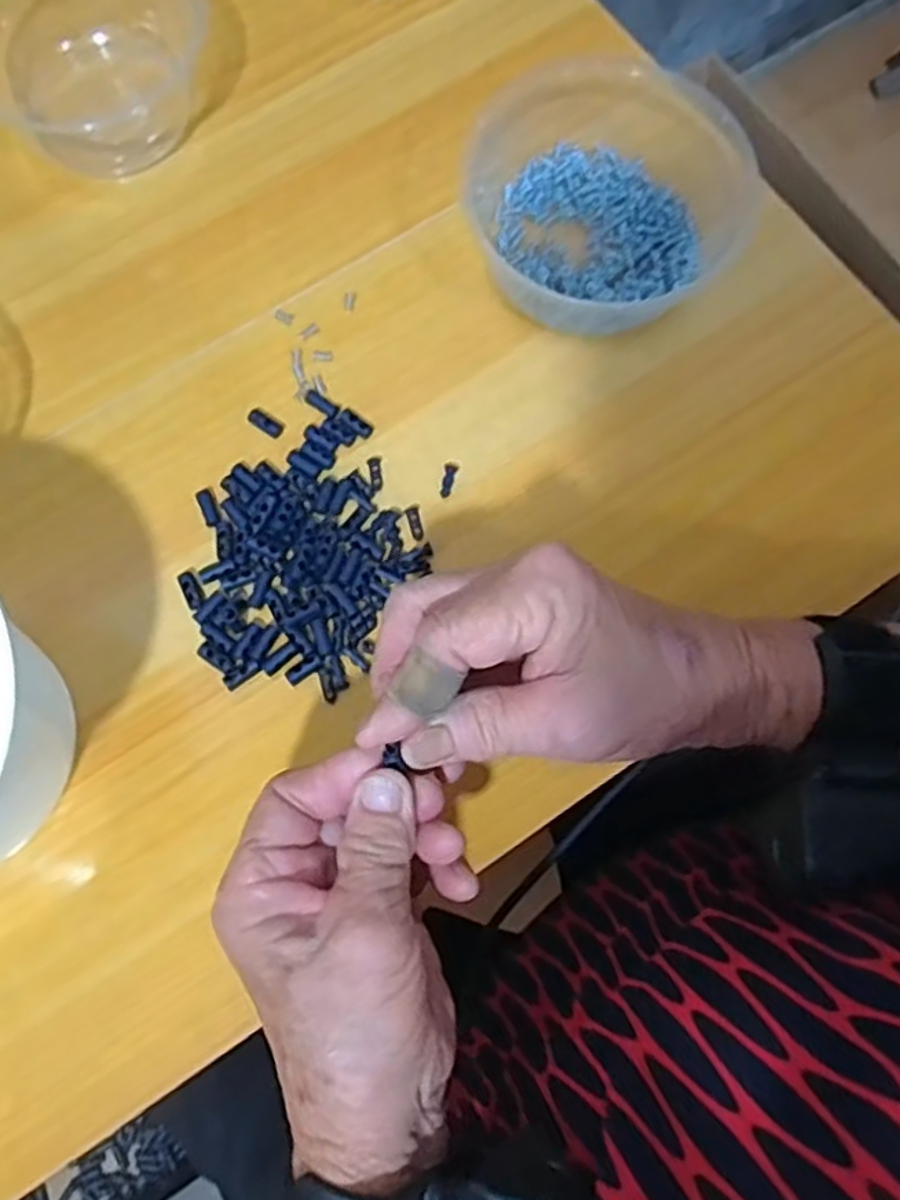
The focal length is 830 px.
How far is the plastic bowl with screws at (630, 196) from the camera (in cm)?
44.6
